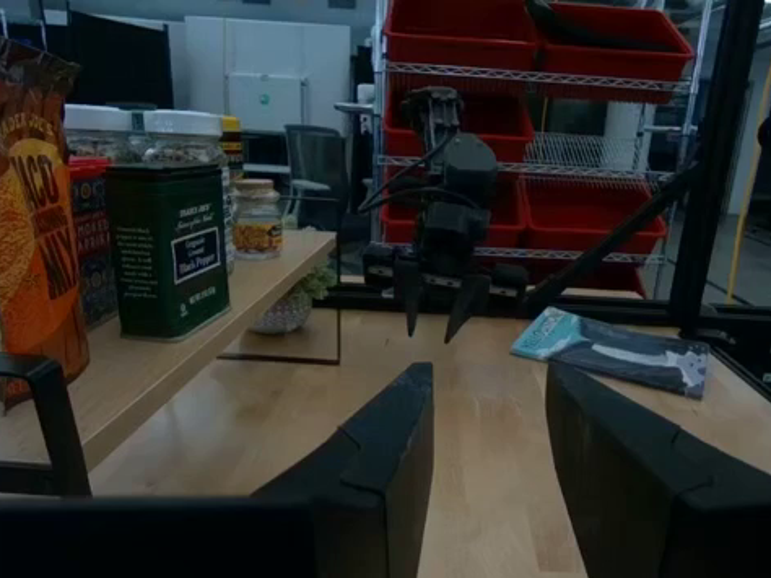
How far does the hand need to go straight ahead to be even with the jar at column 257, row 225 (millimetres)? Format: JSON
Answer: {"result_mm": 302}
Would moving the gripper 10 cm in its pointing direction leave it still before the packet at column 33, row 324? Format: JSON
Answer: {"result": false}
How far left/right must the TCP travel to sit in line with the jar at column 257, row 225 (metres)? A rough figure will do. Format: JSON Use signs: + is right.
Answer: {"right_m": -0.16}
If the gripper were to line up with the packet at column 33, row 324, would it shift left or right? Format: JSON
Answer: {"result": "left"}
